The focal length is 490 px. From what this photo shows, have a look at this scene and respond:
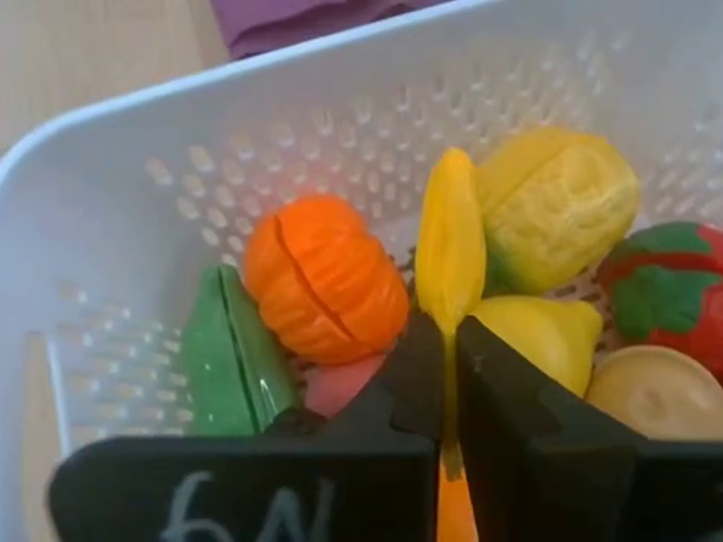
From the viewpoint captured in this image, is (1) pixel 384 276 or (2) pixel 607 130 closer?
(1) pixel 384 276

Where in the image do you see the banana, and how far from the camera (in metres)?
[449, 240], 0.108 metres

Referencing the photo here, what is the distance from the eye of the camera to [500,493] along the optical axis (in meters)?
0.069

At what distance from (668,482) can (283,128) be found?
11.6cm

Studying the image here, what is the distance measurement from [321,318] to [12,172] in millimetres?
73

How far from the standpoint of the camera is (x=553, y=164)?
0.140m

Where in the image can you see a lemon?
[553, 204]

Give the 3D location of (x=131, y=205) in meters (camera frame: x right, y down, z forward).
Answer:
(-0.059, -0.017, 0.130)

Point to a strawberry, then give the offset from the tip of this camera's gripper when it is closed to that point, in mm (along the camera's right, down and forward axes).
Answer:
[681, 307], offset (71, -8, 22)

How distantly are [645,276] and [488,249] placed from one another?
46 millimetres

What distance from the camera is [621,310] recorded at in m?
0.144

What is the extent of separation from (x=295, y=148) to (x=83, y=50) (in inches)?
6.23

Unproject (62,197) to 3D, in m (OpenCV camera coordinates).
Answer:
(-0.067, -0.016, 0.114)

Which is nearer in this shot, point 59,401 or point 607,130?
point 59,401

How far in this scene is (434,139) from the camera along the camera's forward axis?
15.1 cm

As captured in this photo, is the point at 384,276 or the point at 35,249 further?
the point at 384,276

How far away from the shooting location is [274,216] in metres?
0.137

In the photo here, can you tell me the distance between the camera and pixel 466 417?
85mm

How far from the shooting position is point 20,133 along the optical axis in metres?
0.215

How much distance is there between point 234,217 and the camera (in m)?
0.150
